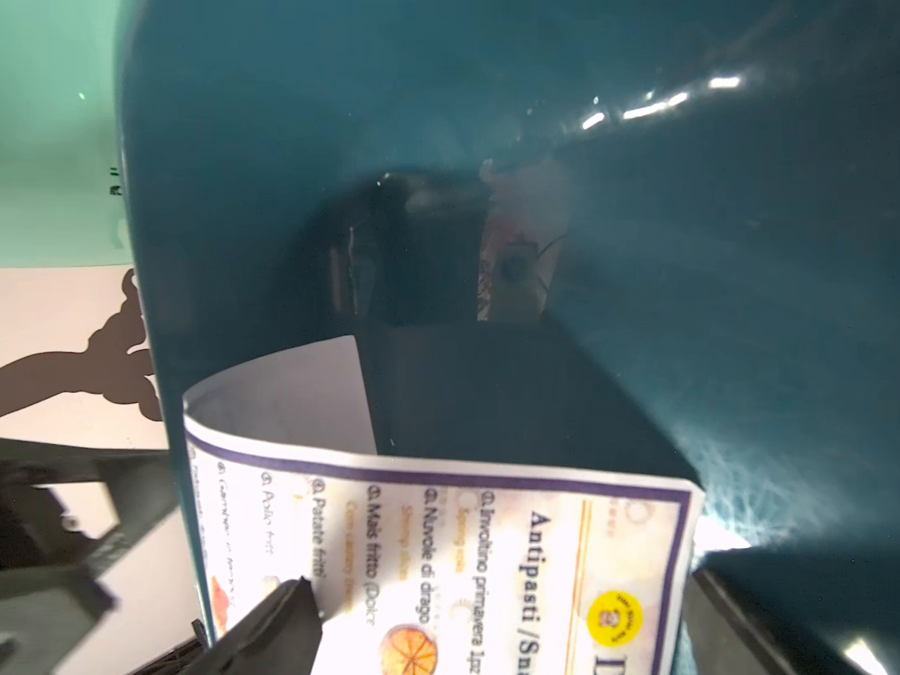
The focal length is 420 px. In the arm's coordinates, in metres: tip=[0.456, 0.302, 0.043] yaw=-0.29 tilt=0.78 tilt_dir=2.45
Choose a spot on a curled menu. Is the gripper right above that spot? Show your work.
Curled menu: at (498, 579)
Spot straight below the gripper: (504, 600)
Error right in the image ≈ 0.001 m
Error up in the image ≈ 0.008 m
Image right, in the arm's axes = (cos(yaw), sin(yaw)) = (cos(-0.29), sin(-0.29)) = (0.958, -0.286)
Image up, in the arm's axes = (-sin(yaw), cos(yaw)) = (0.286, 0.958)
Move = error right × image right + error up × image up = 0.001 × (0.958, -0.286) + 0.008 × (0.286, 0.958) = (0.003, 0.007) m
Target = tip + move = (0.456, 0.302) + (0.003, 0.007) = (0.459, 0.309) m
Length of the move = √(0.003² + 0.007²) = 0.008 m
Lined up (within 0.02 m)? 0.008 < 0.02, so yes
